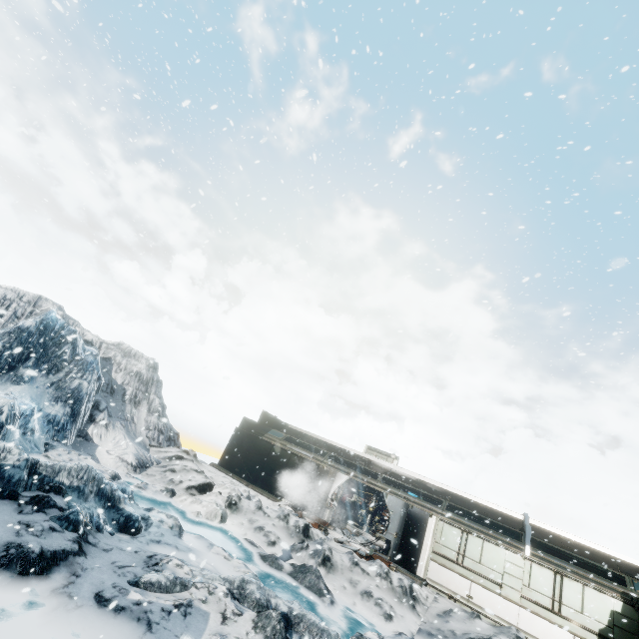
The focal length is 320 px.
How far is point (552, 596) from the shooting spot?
512 inches

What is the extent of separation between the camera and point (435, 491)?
60.8 ft

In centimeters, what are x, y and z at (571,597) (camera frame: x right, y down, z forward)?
(1009, 1113, 1279)

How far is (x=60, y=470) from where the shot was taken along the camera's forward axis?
8125 mm

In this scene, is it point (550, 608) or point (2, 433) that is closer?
point (2, 433)

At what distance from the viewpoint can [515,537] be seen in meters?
19.3

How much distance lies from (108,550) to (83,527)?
790mm

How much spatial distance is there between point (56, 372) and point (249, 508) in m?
11.9

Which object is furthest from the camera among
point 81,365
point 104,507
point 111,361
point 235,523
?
point 111,361

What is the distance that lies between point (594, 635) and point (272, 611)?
1374cm

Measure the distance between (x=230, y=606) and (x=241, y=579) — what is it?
1152mm

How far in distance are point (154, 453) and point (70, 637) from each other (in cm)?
1535

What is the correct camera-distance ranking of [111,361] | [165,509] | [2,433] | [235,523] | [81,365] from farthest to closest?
[111,361], [81,365], [235,523], [165,509], [2,433]

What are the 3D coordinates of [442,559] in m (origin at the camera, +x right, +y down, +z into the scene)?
(5.77, 11.23, 14.95)

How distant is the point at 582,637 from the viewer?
1215 cm

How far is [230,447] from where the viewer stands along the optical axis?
22.7 metres

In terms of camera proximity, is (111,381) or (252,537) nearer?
(252,537)

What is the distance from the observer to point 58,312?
20.2m

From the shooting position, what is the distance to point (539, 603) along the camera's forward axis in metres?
13.0

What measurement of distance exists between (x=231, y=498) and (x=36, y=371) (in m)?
11.2

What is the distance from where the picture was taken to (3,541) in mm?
5766

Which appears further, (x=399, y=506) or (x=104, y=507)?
(x=399, y=506)

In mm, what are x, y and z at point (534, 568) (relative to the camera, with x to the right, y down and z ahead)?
(9176, 10623, 13625)
